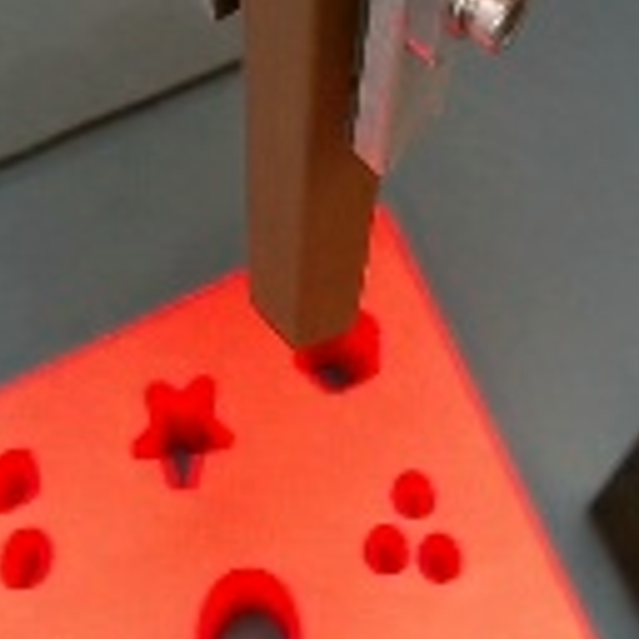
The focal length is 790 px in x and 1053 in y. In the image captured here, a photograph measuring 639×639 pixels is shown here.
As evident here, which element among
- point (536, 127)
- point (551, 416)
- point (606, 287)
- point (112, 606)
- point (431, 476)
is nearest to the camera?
point (112, 606)

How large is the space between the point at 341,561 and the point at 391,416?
4.9 centimetres

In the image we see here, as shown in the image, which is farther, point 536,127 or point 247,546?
point 536,127

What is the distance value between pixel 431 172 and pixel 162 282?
15.3 centimetres

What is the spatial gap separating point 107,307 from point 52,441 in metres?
0.089

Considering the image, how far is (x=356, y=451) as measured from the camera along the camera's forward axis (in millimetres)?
317

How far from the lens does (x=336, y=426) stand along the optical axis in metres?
0.321

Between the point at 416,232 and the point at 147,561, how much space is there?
0.195m

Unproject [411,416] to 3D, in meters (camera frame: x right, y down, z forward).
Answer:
(0.037, 0.029, 0.324)

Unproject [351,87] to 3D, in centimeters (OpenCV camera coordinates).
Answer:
(0.6, -3.1, 13.7)

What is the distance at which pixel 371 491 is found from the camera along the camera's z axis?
0.312m

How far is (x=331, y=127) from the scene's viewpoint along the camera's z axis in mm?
144

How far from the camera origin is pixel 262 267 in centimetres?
18.6

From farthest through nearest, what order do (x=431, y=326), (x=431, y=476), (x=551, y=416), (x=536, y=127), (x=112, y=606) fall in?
(x=536, y=127), (x=551, y=416), (x=431, y=326), (x=431, y=476), (x=112, y=606)

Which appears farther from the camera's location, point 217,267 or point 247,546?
point 217,267

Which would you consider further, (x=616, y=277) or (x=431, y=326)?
(x=616, y=277)

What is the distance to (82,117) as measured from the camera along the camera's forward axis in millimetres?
426

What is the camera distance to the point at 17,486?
324 mm

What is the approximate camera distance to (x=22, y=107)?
412 millimetres

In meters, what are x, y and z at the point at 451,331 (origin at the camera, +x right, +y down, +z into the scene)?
(0.065, 0.004, 0.395)

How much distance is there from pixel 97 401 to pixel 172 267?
0.095m

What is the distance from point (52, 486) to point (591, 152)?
0.313 meters

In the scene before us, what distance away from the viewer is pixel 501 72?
460mm
